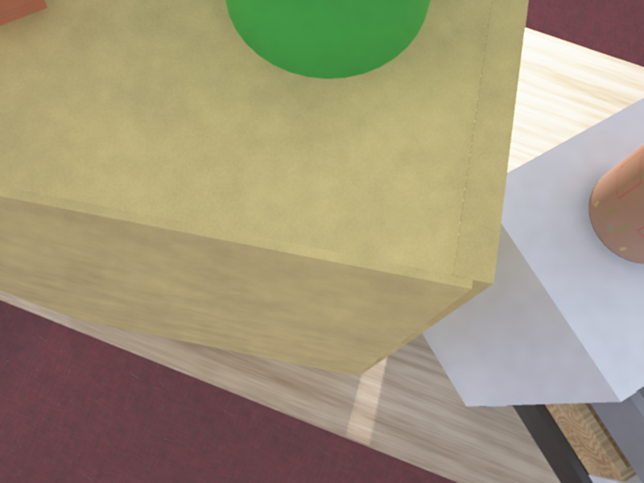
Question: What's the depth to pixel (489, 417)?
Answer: 80.2 centimeters

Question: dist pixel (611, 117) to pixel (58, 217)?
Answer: 39.9 centimeters

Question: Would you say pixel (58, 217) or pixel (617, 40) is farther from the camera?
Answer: pixel (617, 40)

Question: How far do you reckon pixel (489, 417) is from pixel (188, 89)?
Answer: 68.2 centimeters

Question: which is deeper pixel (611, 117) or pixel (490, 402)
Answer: pixel (490, 402)

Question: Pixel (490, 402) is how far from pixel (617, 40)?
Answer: 173.2 centimeters

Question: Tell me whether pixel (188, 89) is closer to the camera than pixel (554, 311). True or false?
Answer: true

